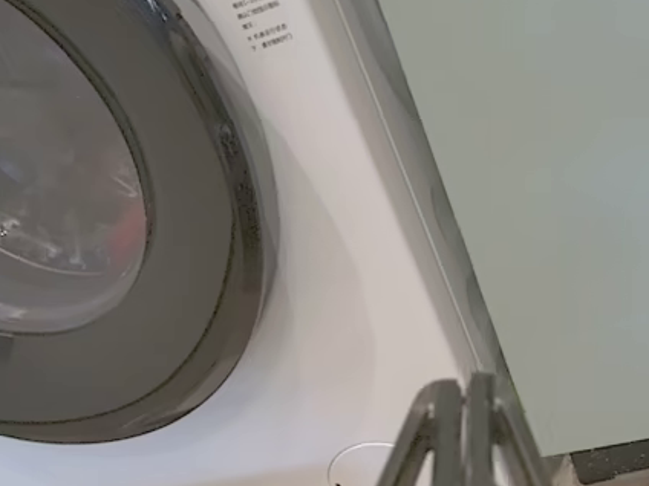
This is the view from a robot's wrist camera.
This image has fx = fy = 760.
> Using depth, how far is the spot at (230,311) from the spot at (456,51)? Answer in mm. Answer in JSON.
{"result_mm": 248}
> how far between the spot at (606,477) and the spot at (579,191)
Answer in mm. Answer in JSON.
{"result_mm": 339}
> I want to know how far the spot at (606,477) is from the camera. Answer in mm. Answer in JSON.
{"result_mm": 688}
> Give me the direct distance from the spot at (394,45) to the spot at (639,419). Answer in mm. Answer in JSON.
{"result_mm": 372}
